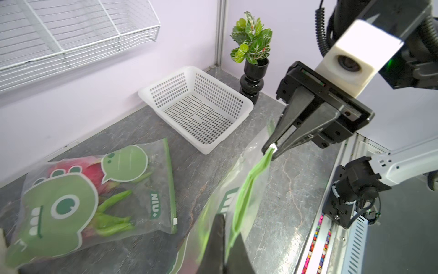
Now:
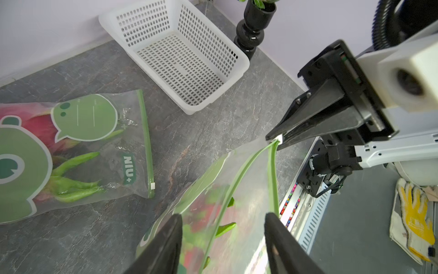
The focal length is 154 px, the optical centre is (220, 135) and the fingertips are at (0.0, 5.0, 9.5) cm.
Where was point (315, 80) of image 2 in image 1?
[289, 94]
